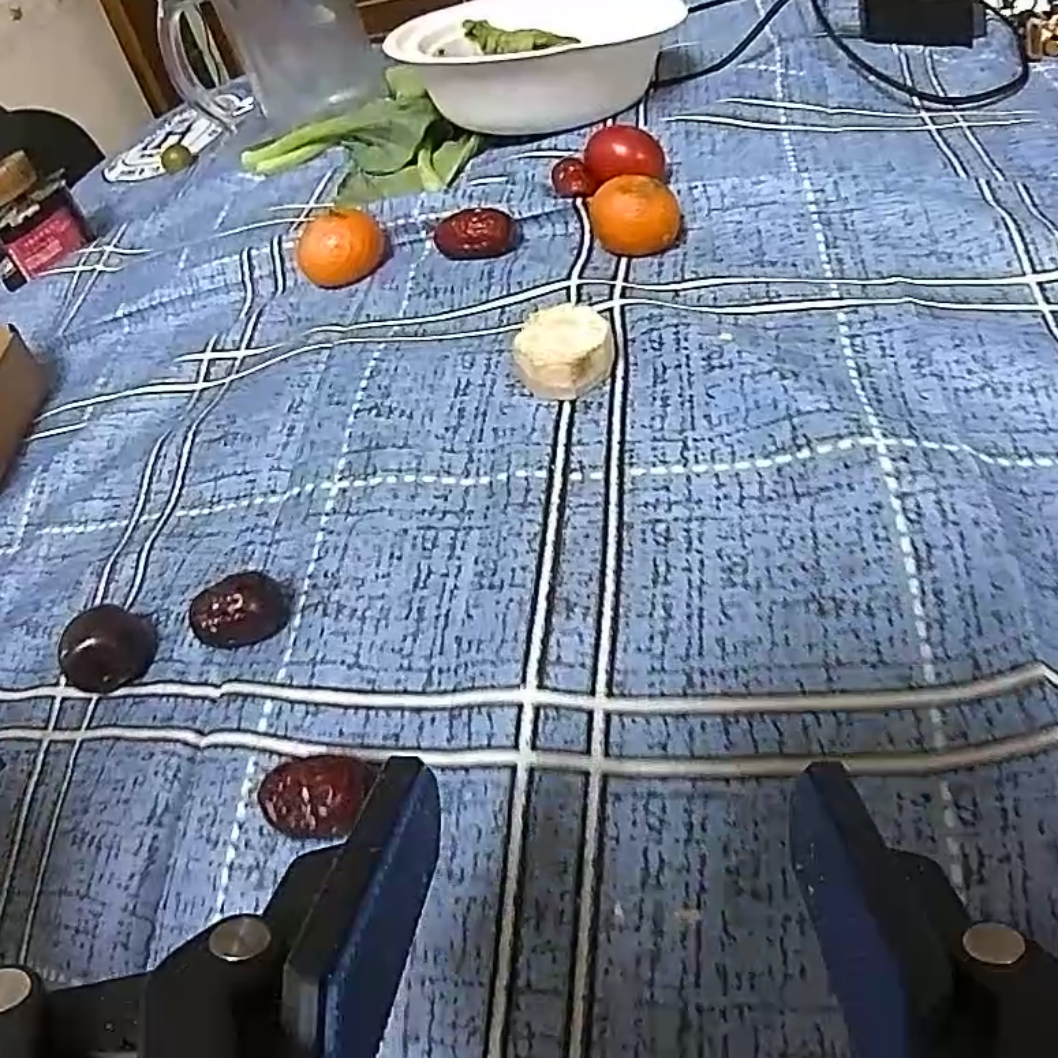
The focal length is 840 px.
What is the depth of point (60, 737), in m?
0.206
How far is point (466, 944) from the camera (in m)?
0.153
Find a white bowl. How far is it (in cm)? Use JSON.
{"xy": [542, 56], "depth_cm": 31.2}
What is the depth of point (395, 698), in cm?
19.5
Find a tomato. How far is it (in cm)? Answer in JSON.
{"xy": [624, 152], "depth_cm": 30.8}
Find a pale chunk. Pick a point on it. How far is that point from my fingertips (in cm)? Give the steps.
Where the fingertips would meet: at (616, 790), depth ≈ 12.9 cm
Pale chunk: at (563, 350), depth ≈ 24.1 cm
Forward = object depth − fingertip depth = 24.1 − 12.9 = 11.2 cm
Right of the fingertips ≈ -1.5 cm
Down from the fingertips ≈ -9.8 cm
Distance = √(forward² + right² + down²) = √(11.2² + (-1.5)² + (-9.8)²) = 15.0 cm
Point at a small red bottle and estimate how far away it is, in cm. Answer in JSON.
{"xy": [37, 234], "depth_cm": 40.9}
